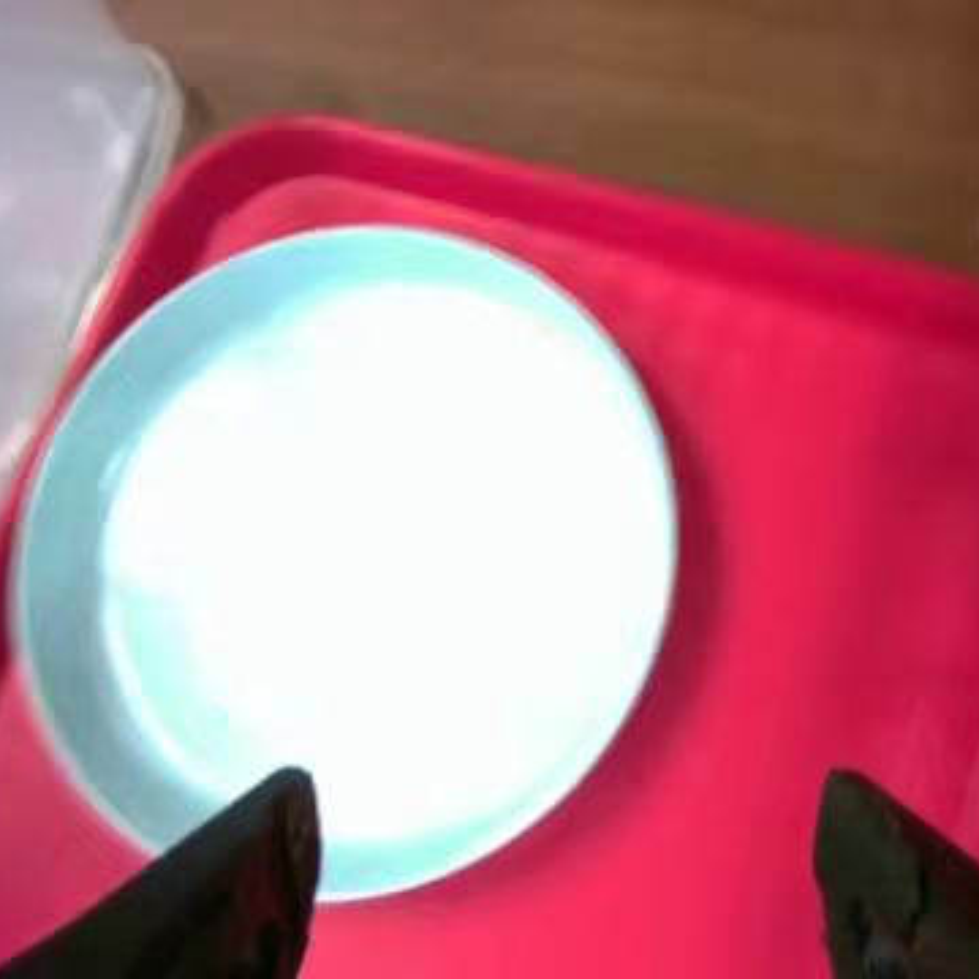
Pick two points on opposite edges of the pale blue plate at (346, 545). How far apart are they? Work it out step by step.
Actual span ≈ 18.6 cm
Opposite edges: (43, 467), (656, 647)
Span in pixels = √((656 − 43)² + (647 − 467)²) = 639 px
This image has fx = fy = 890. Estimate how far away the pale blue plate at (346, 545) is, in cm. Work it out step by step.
Distance = focal length × actual span / span in pixels = 890 × 18.6 / 639 = 25.9 cm
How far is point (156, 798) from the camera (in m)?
0.239
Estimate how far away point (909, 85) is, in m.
0.283
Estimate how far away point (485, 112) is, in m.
0.299
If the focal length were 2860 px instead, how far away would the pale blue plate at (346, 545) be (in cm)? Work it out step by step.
Distance = focal length × actual span / span in pixels = 2860 × 18.6 / 639 = 83.2 cm
